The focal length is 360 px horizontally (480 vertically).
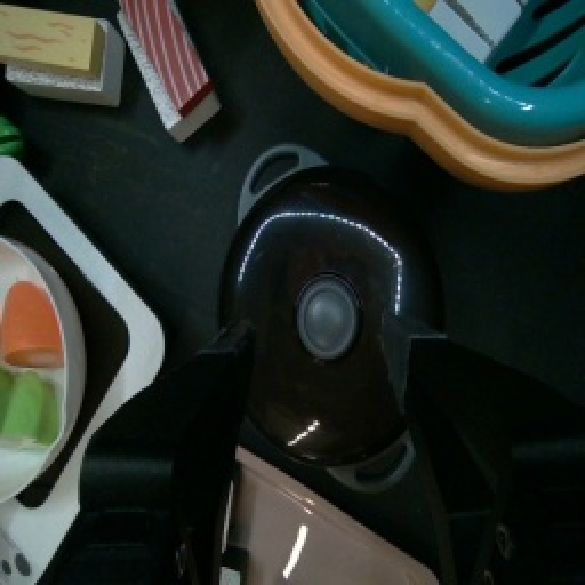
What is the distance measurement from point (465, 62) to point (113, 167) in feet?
0.800

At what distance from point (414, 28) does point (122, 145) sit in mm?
225

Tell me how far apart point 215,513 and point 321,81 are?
0.368ft

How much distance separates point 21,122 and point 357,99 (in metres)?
0.282

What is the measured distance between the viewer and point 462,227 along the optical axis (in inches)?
9.49

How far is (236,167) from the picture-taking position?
0.851 feet

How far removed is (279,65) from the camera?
0.847 ft

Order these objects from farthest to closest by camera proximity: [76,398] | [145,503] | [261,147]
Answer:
[261,147]
[76,398]
[145,503]

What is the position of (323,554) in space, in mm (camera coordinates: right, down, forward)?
(21, 129, 236)

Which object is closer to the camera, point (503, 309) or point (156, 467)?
point (156, 467)

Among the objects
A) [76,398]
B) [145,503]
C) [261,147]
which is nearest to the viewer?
[145,503]

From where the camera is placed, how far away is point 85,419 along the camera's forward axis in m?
0.228

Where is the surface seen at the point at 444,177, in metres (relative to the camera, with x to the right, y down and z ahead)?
(0.104, -0.060, 0.244)

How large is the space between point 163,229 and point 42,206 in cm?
7.7

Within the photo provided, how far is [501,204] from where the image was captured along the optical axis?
0.238 meters

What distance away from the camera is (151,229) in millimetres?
264

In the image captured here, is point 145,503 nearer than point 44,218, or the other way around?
point 145,503

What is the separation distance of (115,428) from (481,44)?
0.227m

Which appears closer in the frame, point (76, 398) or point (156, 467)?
point (156, 467)

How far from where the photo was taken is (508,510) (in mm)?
70

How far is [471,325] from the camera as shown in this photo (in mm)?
239

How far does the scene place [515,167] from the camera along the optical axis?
124 mm

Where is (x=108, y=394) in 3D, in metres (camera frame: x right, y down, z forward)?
(-0.117, 0.048, 0.227)
